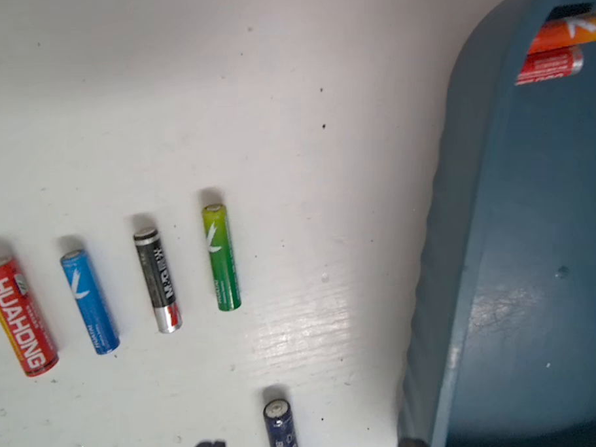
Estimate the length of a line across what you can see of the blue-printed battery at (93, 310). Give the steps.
Real size ≈ 4.4 cm
Edge pixels: (71, 252), (109, 352)
Size in pixels = √((109 - 71)² + (352 - 252)²) = 107 px
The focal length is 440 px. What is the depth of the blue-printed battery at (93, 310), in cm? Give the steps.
Depth = focal length × real size / size in pixels = 440 × 4.4 / 107 = 18.1 cm
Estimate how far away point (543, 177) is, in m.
0.20
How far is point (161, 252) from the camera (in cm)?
18.3
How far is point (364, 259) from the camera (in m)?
0.20
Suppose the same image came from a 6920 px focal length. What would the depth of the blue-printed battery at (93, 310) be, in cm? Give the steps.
Depth = focal length × real size / size in pixels = 6920 × 4.4 / 107 = 284.6 cm
